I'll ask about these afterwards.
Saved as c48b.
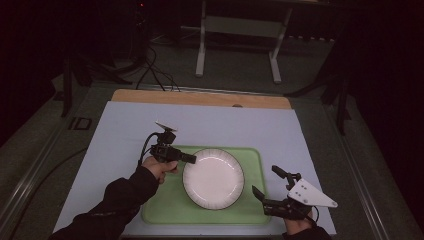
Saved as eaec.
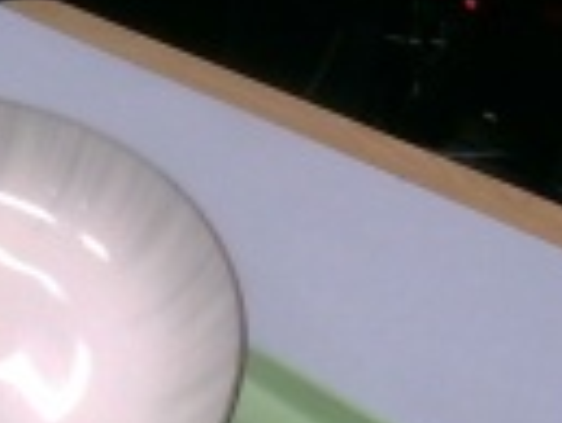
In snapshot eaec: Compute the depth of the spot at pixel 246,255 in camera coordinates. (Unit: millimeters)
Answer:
433 mm
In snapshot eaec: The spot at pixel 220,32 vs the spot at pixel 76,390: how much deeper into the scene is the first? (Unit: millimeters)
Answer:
1945 mm
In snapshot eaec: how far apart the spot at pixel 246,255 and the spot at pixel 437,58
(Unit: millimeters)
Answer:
1693 mm
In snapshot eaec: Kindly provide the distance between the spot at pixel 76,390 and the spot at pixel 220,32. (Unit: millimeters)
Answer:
1997 mm
